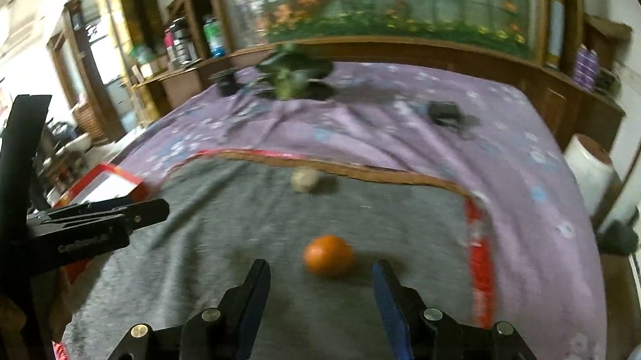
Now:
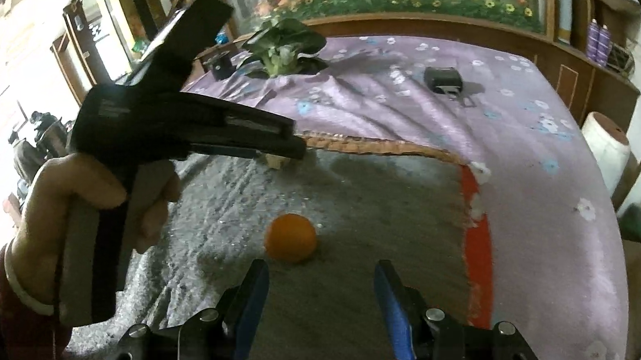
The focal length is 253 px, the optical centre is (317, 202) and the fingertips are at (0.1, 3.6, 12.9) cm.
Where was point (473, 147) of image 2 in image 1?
[473, 178]
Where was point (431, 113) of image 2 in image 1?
[436, 145]
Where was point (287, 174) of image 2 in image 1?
[314, 198]
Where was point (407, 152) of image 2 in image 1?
[420, 182]
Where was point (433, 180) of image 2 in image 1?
[442, 207]
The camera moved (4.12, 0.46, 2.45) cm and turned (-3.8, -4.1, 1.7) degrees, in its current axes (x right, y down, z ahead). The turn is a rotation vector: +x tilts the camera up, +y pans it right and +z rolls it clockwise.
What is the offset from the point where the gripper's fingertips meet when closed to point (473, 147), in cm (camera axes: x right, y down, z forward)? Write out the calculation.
Same point in image 1: (473, 178)
Lens distortion: too large to triangulate
Depth by eye: about 20.5 cm
Right of the camera: about 14.9 cm
Down from the camera: about -5.3 cm
From the fingertips = (right, down, depth) - fingertips = (14.9, -5.3, 20.5) - (0.1, 3.6, 12.9) = (14.8, -8.9, 7.6) cm
Between the fingers? no
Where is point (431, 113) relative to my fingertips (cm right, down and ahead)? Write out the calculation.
Same point in image 1: (436, 145)
Lens distortion: large, but it has little effect on this depth
Corrected for the turn = (436, 145) rotated by (3.8, 4.1, -1.7) degrees = (459, 121)
Parallax in x = 459 - 431 = 28 px
Pixels from centre = 459 - 317 = 142 px
Depth = (focal length * move right - pixels from centre * move ahead) / parallax = (253 * 4.12 - 142 * 2.45) / 28 = (1042.36 - 347.9) / 28 = 694.46 / 28 = 24.8 cm
Right of the camera: about 12.7 cm
Down from the camera: about -9.9 cm
From the fingertips = (right, down, depth) - fingertips = (12.7, -9.9, 24.8) - (0.1, 3.6, 12.9) = (12.6, -13.5, 11.9) cm
Between the fingers? no
